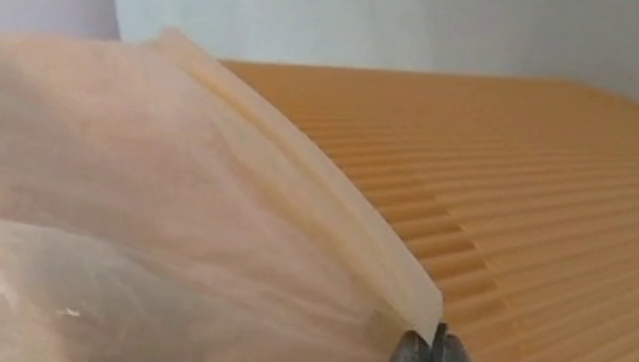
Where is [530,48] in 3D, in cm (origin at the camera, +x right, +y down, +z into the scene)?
(11.7, -7.3, 41.6)

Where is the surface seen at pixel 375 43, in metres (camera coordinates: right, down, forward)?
(0.040, -0.092, 0.529)

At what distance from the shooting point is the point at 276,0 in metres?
0.627

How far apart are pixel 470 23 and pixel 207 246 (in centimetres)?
32.1

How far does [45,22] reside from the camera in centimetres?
91.2

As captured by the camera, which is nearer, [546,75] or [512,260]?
[512,260]

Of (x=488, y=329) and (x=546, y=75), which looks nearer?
(x=488, y=329)

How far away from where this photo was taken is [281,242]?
17.1 cm

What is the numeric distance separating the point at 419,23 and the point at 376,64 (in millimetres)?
50

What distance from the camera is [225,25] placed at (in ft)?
2.291

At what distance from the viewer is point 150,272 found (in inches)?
6.58

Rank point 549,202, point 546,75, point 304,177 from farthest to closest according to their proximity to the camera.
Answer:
point 546,75 > point 549,202 > point 304,177

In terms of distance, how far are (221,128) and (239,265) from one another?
3.7 cm

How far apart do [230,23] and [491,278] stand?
54.0cm

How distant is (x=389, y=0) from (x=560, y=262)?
1.114 feet

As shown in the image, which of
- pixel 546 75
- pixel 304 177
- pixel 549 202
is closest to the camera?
pixel 304 177

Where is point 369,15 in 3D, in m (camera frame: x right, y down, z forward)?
(0.036, -0.111, 0.530)

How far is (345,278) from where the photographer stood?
165 millimetres

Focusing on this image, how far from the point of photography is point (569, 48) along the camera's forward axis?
394mm

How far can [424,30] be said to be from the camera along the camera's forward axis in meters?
0.487

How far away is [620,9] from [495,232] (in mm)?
221

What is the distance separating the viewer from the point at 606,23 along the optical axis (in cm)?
37.4
